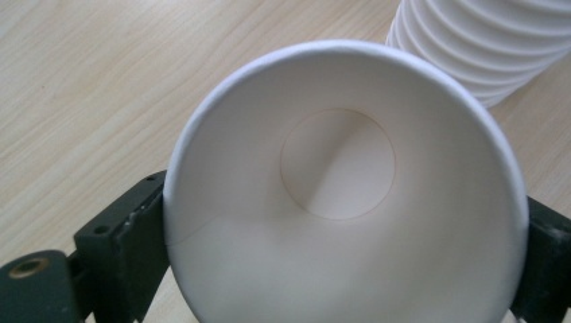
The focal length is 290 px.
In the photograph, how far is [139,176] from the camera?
7.31 inches

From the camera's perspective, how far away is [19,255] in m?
0.176

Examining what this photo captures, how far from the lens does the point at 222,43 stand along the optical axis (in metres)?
0.208

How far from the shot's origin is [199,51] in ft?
0.680

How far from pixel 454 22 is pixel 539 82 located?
10.7 cm

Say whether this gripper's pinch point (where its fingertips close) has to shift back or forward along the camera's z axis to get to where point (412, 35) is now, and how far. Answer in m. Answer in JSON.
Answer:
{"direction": "forward", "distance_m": 0.045}

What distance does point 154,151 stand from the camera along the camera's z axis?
190 millimetres

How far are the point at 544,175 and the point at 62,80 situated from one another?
12.66 inches

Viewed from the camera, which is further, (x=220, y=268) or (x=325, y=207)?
(x=325, y=207)

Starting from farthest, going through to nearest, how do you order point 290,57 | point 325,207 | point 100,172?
1. point 100,172
2. point 325,207
3. point 290,57

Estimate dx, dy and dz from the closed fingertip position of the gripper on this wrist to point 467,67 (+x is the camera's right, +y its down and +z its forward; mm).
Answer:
(81, -54, 31)

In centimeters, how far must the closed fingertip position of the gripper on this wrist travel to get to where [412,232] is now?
4.4

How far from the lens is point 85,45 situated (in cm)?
21.3

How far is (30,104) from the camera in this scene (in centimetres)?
20.2

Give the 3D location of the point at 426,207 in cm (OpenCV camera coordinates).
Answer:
(3.7, 1.2, 7.7)

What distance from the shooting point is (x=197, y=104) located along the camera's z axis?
19.7 cm

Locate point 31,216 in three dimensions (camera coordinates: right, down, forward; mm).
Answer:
(-159, 34, 182)

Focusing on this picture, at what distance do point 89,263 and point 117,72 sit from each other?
0.638 ft

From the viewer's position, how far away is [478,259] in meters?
0.059

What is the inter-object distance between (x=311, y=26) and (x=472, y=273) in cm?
19.2

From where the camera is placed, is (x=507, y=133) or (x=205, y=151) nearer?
(x=205, y=151)

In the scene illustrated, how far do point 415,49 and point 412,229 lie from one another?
4.71 inches

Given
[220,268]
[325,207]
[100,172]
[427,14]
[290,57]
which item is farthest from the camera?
[100,172]

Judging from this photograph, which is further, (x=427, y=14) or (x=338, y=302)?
(x=427, y=14)

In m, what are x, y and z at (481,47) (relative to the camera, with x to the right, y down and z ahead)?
(0.088, -0.051, 0.130)

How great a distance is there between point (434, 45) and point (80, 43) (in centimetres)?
23.8

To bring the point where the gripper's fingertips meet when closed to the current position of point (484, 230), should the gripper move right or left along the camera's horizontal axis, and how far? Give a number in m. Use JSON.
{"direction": "right", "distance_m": 0.030}
